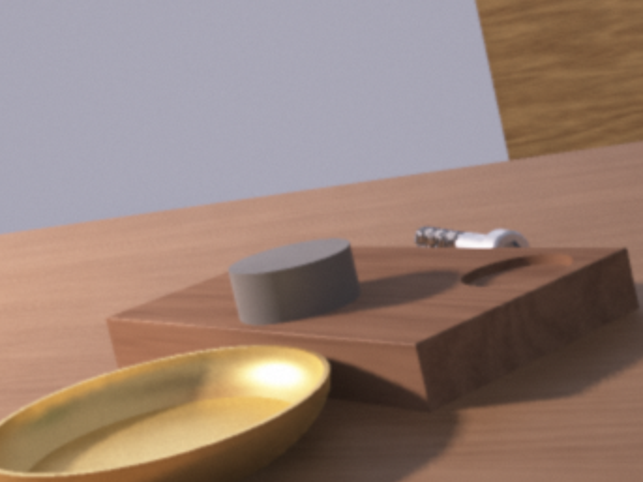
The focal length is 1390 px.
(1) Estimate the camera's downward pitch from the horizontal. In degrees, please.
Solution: About 10°
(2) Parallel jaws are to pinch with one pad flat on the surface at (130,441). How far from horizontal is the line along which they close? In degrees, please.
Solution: About 90°
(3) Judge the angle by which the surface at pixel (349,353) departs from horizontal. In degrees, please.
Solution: About 90°
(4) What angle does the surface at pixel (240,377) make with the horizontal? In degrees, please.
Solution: About 50°
